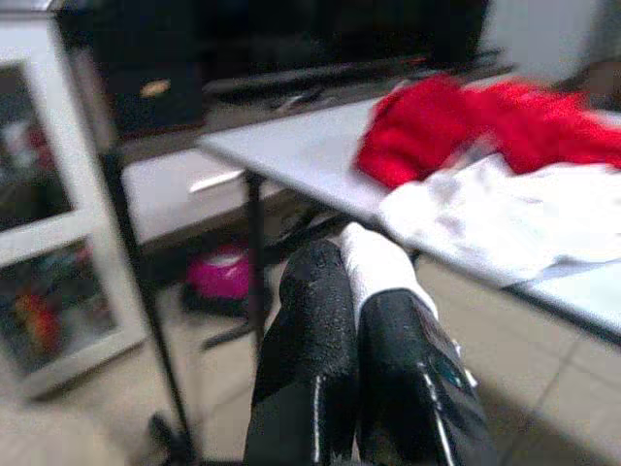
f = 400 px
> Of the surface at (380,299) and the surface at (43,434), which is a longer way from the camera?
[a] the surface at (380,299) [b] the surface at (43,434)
[b] the surface at (43,434)
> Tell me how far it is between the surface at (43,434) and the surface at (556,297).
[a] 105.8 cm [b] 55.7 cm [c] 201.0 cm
[a] 105.8 cm
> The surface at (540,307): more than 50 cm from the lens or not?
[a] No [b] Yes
[a] No
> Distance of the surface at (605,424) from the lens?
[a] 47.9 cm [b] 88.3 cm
[b] 88.3 cm
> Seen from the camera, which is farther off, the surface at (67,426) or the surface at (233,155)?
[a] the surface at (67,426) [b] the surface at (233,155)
[a] the surface at (67,426)
